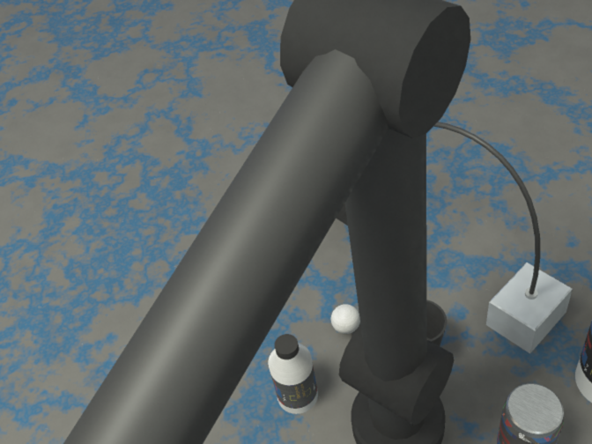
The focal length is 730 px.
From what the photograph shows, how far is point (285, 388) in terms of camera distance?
0.95 metres

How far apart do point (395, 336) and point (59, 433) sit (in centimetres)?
54.2

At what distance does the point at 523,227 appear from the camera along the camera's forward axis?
1172 mm

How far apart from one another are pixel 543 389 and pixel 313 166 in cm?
54.9

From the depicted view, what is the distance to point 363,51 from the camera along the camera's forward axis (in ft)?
1.56

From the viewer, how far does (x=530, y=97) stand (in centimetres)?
138.1

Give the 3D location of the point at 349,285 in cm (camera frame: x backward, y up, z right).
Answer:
(-113.5, -9.9, 8.3)

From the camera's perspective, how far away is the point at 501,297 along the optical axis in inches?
40.00

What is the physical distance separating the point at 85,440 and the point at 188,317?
0.290ft

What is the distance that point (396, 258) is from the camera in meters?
0.65

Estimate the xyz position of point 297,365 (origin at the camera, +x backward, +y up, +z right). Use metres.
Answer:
(-0.930, -0.181, 0.002)

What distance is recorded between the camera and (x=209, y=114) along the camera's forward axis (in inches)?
57.33

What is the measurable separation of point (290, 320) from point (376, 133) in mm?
655

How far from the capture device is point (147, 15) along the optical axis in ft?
5.68
